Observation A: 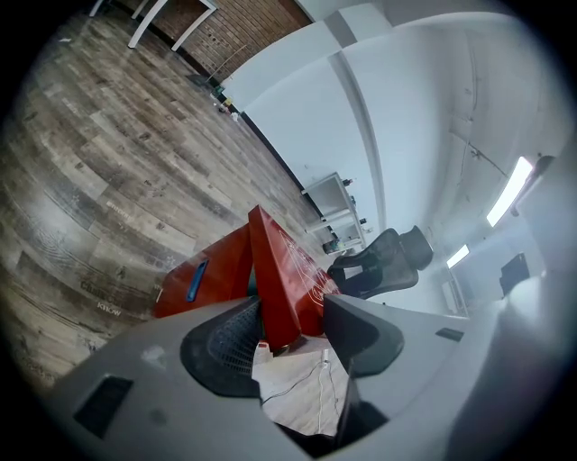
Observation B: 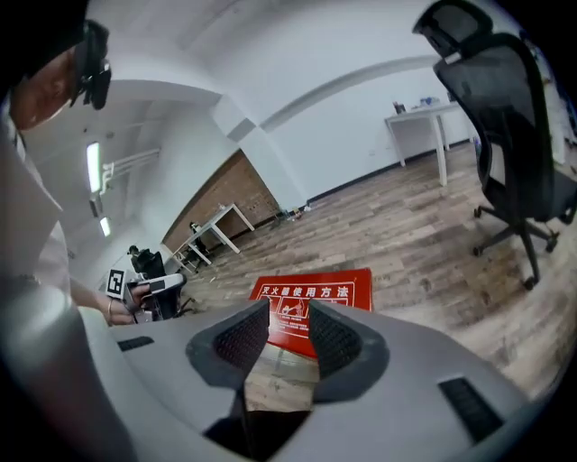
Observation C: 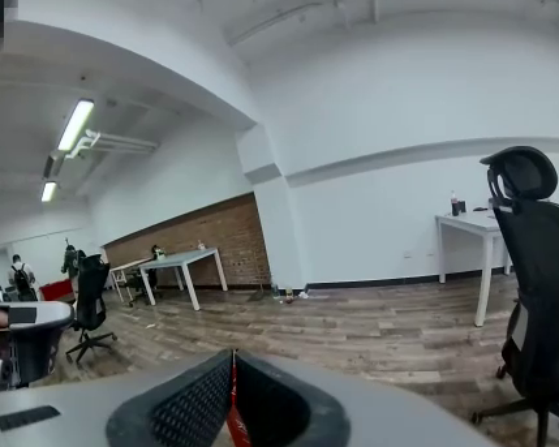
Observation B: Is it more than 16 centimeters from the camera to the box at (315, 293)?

Yep.

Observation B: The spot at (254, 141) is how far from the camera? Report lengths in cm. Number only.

171.2

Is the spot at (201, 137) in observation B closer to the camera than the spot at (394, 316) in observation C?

Nope.

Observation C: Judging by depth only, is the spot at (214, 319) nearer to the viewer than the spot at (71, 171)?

Yep.

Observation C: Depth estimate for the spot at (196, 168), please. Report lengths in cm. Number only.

281.0

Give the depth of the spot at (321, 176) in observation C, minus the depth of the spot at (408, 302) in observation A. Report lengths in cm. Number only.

-94.0

